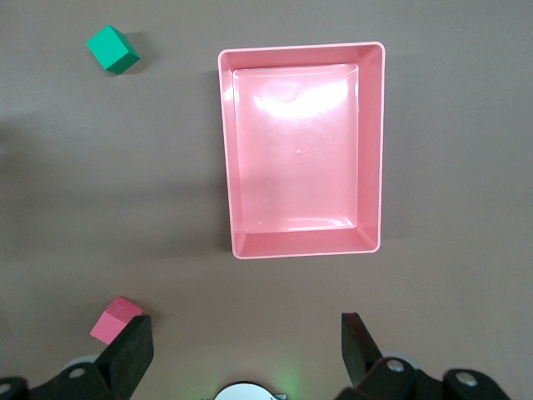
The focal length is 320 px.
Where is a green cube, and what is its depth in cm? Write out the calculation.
Position in the image: (113, 49)
Edges: (98, 61), (128, 39)
Span in pixels = √((128 − 98)² + (61 − 39)²) = 37 px
Real span ≈ 6.0 cm
Distance = focal length × real span ÷ span in pixels = 320 × 6.0 ÷ 37 = 51.9 cm
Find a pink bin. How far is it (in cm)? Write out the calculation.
Position in the image: (300, 251)
Edges: (301, 46), (311, 254)
Span in pixels = √((311 − 301)² + (254 − 46)²) = 208 px
Real span ≈ 31.8 cm
Distance = focal length × real span ÷ span in pixels = 320 × 31.8 ÷ 208 = 48.9 cm
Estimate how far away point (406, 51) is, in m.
0.545
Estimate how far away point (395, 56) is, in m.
0.547
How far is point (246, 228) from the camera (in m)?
0.620
